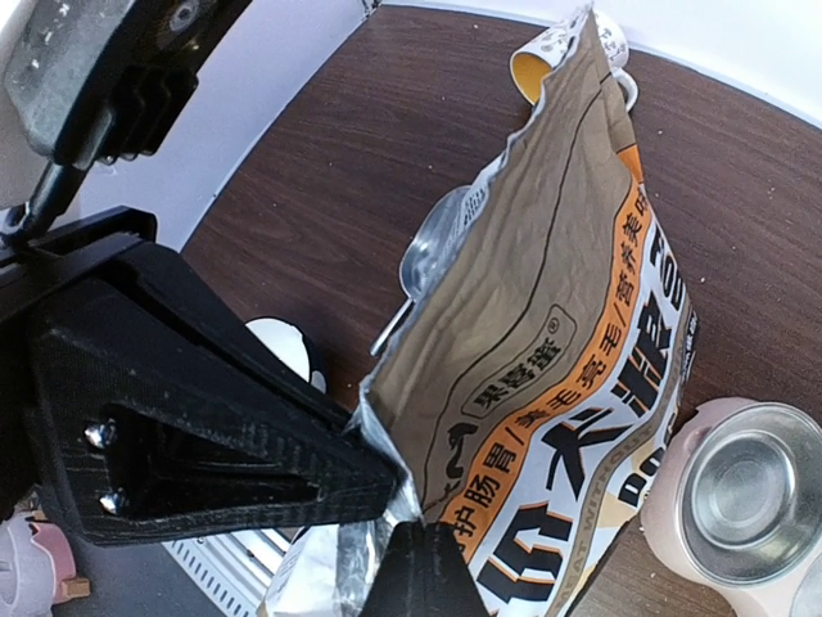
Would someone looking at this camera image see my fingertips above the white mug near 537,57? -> No.
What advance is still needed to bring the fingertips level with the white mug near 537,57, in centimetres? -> 39.6 centimetres more.
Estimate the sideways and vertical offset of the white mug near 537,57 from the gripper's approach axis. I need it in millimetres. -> You'd move 121 millimetres right and 165 millimetres up.
